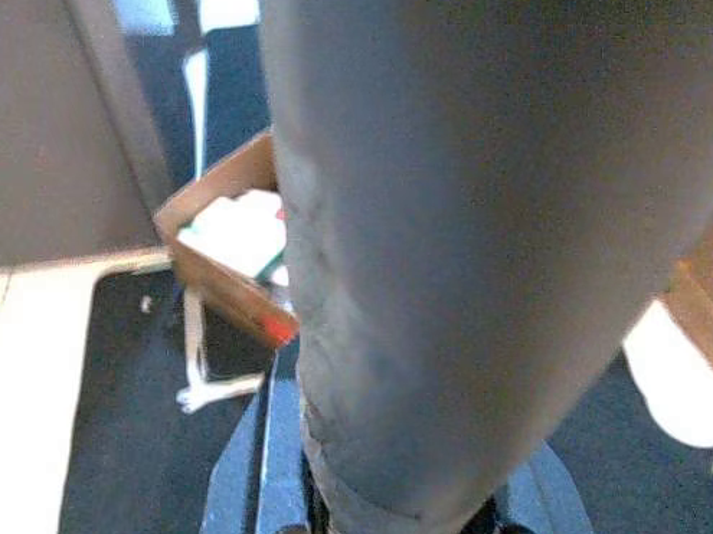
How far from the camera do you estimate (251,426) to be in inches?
3.06

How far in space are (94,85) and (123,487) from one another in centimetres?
65.5

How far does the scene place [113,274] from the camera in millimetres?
1130

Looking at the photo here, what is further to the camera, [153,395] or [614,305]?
[153,395]

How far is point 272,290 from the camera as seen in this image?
3.112 feet

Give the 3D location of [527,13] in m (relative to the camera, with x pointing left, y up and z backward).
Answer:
(-0.013, 0.019, -0.043)

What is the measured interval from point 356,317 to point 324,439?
0.017 meters

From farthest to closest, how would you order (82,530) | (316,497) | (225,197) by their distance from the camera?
(225,197), (82,530), (316,497)

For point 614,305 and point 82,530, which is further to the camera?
point 82,530

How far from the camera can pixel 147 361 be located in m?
0.998

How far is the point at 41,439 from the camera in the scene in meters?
0.955

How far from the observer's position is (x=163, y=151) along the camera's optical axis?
1040 millimetres

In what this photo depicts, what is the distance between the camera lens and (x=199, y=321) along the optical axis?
3.481 ft

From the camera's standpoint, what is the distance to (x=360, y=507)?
0.069m

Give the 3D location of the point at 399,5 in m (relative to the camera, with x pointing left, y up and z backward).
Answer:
(-0.003, 0.019, -0.042)

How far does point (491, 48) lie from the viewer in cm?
4.4

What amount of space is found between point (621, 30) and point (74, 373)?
45.39 inches

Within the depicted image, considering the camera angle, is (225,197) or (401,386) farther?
(225,197)

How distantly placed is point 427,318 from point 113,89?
3.399ft

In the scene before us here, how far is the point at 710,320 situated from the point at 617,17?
3.550 ft

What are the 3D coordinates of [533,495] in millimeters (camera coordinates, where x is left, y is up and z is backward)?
(-22, -29, -73)

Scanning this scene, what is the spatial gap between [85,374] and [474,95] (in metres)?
1.067

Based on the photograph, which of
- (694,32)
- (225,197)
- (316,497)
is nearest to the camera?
(694,32)
